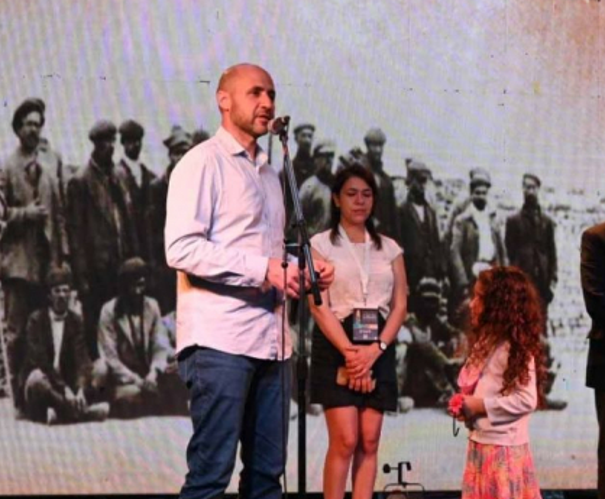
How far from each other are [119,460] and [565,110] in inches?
108

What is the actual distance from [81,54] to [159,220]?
2.81 ft

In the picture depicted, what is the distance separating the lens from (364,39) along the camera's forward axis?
6.38 m

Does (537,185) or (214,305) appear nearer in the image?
(214,305)

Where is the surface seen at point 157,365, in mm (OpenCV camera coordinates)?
(-684, 544, 6244)

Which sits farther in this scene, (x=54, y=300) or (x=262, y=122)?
(x=54, y=300)

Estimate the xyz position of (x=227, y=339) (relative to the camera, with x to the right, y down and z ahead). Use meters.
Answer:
(-0.21, 0.26, 3.82)

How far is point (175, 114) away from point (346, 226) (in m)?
1.30

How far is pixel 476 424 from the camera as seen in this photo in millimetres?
4250

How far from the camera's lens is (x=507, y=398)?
4.19 m

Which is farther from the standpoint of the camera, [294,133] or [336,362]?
[294,133]

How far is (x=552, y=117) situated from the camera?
21.4ft

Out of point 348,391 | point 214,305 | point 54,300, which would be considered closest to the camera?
point 214,305

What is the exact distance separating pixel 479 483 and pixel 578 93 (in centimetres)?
291

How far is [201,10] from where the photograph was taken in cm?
629

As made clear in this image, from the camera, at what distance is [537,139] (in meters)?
6.50

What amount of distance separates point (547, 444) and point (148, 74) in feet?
8.68

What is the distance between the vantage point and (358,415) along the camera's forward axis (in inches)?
207

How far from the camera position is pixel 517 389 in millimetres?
4204

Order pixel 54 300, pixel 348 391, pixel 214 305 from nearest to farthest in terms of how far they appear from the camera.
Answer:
pixel 214 305 < pixel 348 391 < pixel 54 300

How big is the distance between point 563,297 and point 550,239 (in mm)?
298

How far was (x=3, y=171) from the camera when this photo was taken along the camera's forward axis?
6.14 metres

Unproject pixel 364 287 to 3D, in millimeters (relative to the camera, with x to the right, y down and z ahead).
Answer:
(246, 151, 5299)
